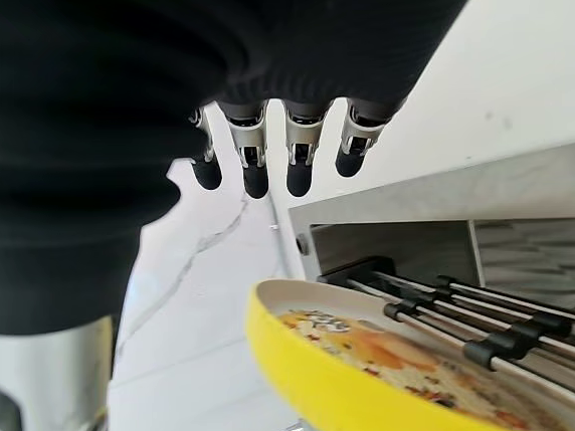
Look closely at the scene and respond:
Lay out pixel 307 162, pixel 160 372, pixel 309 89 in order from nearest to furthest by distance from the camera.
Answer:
pixel 309 89
pixel 307 162
pixel 160 372

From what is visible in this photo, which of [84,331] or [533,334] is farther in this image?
[533,334]

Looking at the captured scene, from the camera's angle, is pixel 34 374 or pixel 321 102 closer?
pixel 34 374

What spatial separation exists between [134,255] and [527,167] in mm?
165

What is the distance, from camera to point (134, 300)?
1.453ft

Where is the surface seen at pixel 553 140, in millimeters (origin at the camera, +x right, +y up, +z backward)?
(109, 31, -137)

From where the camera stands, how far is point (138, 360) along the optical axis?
0.443m

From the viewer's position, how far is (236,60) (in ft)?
0.211

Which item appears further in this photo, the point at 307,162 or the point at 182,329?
the point at 182,329

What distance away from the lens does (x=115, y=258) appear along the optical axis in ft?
0.194

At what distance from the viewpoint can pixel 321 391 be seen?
102mm

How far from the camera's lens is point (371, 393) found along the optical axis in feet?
0.291

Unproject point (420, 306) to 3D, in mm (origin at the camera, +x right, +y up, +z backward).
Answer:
(76, -53, -182)

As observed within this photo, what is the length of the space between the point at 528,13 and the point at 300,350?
15.9cm

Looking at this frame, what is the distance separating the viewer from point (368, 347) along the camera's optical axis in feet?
0.489

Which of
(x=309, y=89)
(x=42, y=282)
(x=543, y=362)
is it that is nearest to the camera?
(x=42, y=282)

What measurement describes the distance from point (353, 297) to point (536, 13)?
16.9 centimetres

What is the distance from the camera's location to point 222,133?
1.640ft

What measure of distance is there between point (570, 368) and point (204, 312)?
441 millimetres

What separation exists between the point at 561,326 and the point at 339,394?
0.321 ft

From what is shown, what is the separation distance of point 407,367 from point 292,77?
0.126 metres

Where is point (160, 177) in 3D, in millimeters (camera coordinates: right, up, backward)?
(-25, 7, -61)

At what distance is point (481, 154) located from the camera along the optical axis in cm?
17.1
